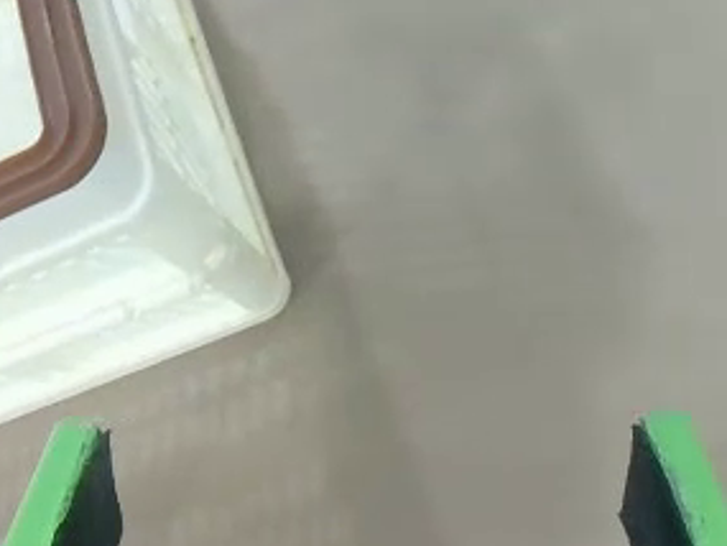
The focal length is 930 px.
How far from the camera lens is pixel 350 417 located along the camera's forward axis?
1.337 feet

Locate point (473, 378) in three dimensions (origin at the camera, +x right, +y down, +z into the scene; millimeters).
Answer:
(48, 46, 401)

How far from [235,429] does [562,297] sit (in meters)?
0.158

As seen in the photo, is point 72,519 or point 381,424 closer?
point 72,519

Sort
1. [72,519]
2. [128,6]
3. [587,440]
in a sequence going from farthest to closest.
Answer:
1. [587,440]
2. [128,6]
3. [72,519]

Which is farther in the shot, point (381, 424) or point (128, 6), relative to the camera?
point (381, 424)

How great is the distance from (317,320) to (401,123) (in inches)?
3.98

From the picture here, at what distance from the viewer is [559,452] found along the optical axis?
386 millimetres

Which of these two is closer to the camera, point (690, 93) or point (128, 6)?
point (128, 6)

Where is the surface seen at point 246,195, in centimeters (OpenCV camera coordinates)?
(-5.5, -3.6, 42.8)

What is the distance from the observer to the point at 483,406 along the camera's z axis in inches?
15.63

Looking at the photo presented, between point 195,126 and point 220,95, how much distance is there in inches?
2.07

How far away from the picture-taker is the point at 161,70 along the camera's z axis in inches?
14.87

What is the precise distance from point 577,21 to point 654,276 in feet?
0.426

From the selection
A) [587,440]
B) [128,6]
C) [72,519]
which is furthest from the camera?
[587,440]

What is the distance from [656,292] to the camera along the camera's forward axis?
1.289ft

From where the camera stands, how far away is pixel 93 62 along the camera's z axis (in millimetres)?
246

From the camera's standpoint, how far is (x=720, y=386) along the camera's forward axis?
0.378 metres

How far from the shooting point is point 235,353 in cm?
42.5

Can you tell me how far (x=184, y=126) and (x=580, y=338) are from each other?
0.633 ft

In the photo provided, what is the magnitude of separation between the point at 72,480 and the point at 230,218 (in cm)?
26.5

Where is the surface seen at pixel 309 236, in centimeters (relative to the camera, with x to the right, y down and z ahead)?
(-2.5, -1.7, 43.1)

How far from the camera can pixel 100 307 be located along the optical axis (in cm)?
33.7
